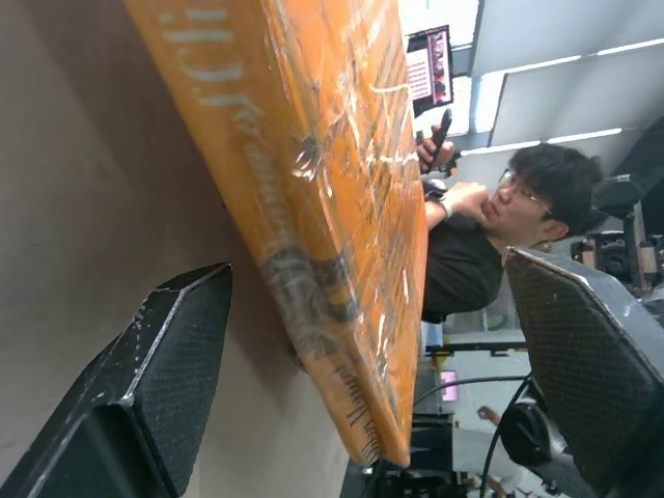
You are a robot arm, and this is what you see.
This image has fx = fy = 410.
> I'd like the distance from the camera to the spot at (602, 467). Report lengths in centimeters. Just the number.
7
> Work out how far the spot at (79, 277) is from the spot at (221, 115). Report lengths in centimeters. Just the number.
5
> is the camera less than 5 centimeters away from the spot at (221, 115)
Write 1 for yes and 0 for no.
0
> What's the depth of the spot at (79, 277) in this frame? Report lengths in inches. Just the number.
4
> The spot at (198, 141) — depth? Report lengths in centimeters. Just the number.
8
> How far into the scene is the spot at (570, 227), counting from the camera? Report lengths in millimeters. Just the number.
916
